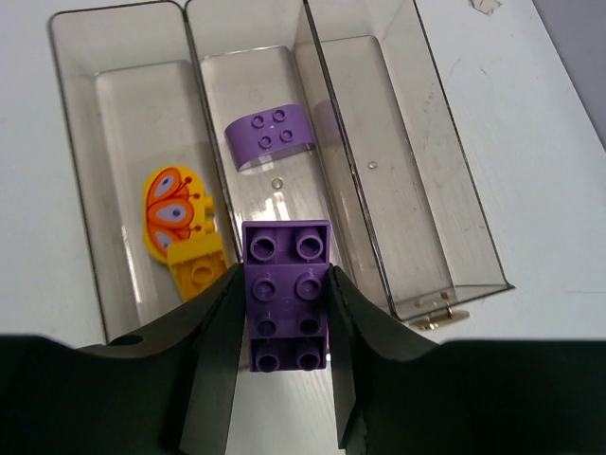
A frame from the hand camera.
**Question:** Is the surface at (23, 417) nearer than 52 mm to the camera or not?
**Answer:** yes

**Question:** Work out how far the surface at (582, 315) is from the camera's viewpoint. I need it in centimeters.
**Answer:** Somewhere near 30.6 cm.

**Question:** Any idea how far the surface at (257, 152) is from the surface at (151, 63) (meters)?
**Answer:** Close to 0.113 m.

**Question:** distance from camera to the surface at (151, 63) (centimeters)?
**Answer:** Approximately 28.3 cm.

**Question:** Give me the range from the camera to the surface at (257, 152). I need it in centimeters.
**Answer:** Close to 26.3 cm.

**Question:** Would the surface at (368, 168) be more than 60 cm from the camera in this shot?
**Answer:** no

